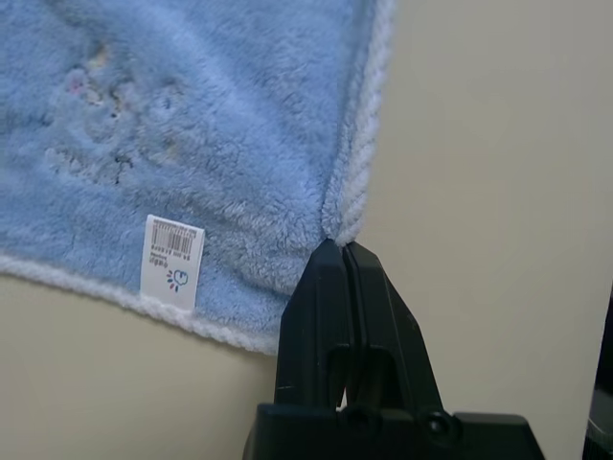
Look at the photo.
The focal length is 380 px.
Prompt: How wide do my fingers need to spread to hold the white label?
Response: Best guess: 0.8 inches.

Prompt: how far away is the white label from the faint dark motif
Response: I'd say 1.9 inches.

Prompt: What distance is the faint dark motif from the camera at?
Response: 5.2 inches or so.

